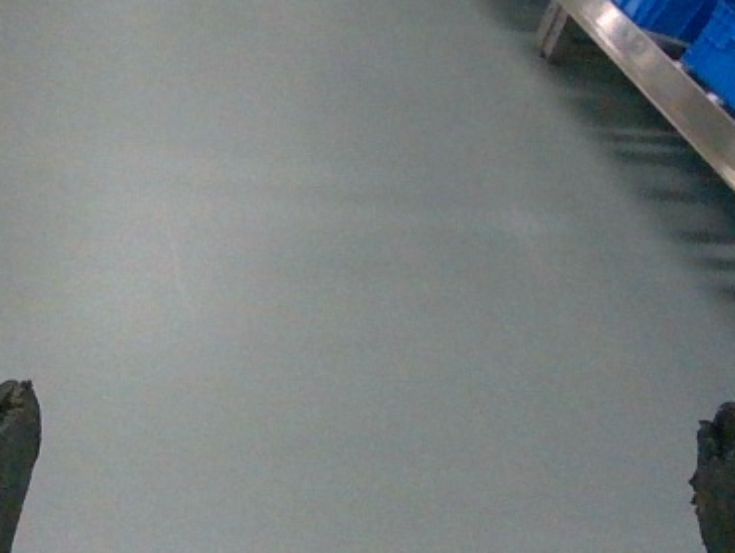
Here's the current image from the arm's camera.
1. What's the depth of the spot at (x=40, y=359) in this frame? (in centimetres) Tell me briefly.
Relative to the camera, the spot at (x=40, y=359) sits at a depth of 131 centimeters.
2. Taking 6 centimeters as the threshold, is the spot at (x=734, y=462) beyond it from the camera?
yep
3. For this image, determine the depth of the spot at (x=646, y=46). (in centimetres) Tell me briefly.
The spot at (x=646, y=46) has a depth from the camera of 203 centimeters.
4. what is distance of the spot at (x=658, y=20) to the camera
(in centimetres) Tell me briefly.
The spot at (x=658, y=20) sits 209 centimeters from the camera.
5. Tell me how far it is between the spot at (x=658, y=20) and the spot at (x=646, y=46). (in centimetres) Tell me briefly.
The spot at (x=658, y=20) and the spot at (x=646, y=46) are 12 centimeters apart.
